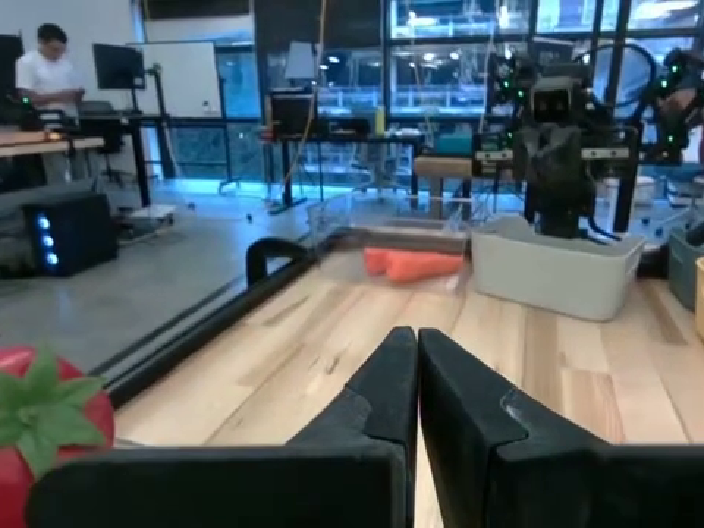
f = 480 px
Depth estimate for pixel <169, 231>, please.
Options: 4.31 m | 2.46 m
4.31 m
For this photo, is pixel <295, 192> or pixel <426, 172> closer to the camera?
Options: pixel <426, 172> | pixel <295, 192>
pixel <426, 172>
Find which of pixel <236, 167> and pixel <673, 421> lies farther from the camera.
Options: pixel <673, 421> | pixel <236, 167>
pixel <236, 167>
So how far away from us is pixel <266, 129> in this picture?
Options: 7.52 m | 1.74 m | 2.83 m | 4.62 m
4.62 m
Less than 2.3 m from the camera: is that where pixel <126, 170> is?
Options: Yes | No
No
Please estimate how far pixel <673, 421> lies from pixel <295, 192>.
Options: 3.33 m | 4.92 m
4.92 m
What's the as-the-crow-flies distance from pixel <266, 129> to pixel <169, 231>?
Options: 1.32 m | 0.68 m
1.32 m
